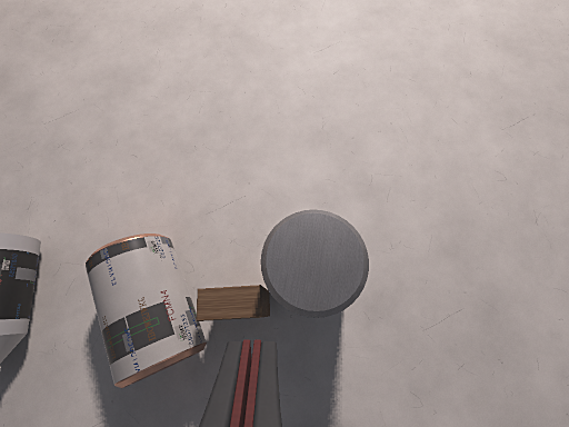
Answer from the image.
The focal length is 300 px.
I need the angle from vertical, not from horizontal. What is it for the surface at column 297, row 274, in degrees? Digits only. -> 90
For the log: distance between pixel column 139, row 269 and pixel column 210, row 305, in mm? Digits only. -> 69
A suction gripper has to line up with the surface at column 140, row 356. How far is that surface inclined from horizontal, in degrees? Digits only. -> 2
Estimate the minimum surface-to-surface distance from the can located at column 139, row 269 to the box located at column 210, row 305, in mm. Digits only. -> 11
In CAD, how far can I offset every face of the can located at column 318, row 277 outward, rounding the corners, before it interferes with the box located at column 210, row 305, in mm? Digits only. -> 5
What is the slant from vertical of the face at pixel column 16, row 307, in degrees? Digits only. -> 8
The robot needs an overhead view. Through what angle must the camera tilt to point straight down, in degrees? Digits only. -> 18
